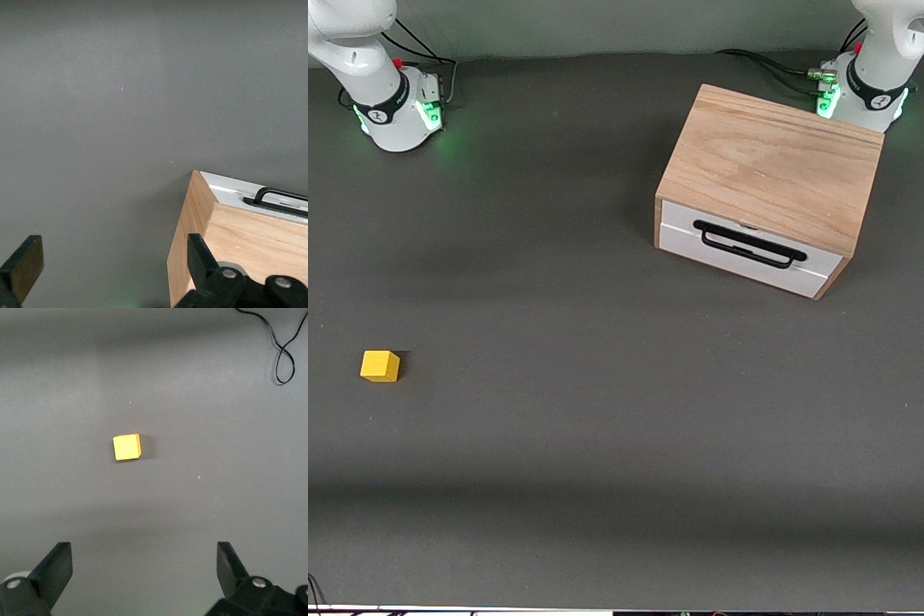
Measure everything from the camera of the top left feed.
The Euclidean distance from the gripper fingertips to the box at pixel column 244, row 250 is 31 centimeters.
